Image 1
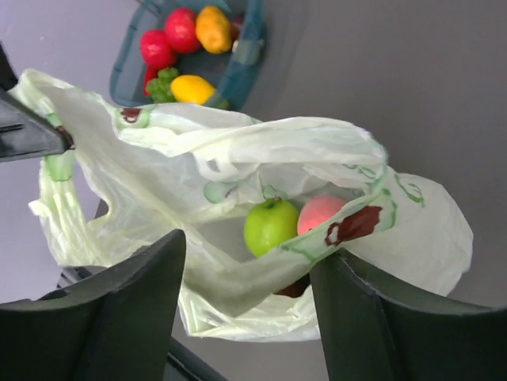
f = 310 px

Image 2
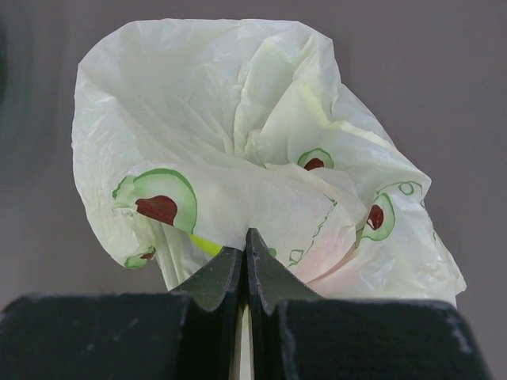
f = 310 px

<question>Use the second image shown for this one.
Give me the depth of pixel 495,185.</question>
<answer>327 millimetres</answer>
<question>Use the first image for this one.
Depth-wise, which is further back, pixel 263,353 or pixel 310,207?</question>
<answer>pixel 263,353</answer>
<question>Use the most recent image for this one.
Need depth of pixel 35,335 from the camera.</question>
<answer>31 millimetres</answer>
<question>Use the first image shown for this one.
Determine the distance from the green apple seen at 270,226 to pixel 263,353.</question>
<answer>192 millimetres</answer>
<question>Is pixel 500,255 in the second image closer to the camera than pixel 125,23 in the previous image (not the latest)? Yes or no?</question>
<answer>yes</answer>
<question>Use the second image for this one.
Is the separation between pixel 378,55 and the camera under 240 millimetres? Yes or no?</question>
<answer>no</answer>
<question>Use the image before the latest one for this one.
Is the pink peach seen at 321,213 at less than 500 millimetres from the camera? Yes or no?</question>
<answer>yes</answer>
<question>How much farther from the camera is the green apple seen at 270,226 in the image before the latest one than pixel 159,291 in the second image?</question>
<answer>57 millimetres</answer>
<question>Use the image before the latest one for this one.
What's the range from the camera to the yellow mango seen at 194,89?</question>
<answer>545 millimetres</answer>
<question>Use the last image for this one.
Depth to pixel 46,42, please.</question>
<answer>340 millimetres</answer>
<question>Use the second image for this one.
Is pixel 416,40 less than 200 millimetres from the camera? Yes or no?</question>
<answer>no</answer>
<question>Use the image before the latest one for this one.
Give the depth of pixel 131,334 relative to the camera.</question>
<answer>82 millimetres</answer>
